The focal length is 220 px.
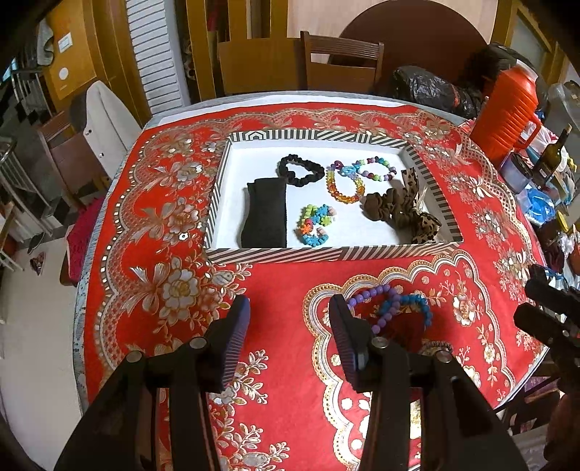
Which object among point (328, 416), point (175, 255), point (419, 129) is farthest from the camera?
point (419, 129)

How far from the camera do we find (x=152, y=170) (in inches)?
13.59

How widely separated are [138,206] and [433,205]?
0.48m

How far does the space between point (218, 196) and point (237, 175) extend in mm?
71

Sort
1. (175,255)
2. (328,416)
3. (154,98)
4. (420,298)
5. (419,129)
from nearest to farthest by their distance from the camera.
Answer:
1. (328,416)
2. (420,298)
3. (175,255)
4. (419,129)
5. (154,98)

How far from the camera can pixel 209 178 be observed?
1.083 feet

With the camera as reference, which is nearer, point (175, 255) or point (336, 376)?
point (336, 376)

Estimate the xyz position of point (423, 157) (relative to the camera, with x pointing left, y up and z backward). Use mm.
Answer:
(-289, 185, -394)

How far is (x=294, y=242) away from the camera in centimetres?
27.0

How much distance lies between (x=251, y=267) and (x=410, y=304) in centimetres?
19.6

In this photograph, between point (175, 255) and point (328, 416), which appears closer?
point (328, 416)

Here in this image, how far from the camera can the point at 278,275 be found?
25.0 centimetres

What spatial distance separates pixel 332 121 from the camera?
0.44 m

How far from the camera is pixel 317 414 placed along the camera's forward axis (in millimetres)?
171

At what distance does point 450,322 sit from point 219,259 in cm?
29.7

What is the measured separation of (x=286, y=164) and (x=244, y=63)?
78.5cm

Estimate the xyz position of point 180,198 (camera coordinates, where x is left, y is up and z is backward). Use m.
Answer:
(0.168, 0.068, -0.307)

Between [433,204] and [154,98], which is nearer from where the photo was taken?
[433,204]

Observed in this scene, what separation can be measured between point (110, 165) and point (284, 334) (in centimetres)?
95.3

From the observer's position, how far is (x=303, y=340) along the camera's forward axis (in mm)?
213

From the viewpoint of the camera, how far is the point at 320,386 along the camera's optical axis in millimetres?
188

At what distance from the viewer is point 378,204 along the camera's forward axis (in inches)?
11.35

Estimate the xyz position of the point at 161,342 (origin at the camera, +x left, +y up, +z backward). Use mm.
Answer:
(144, -111, -200)
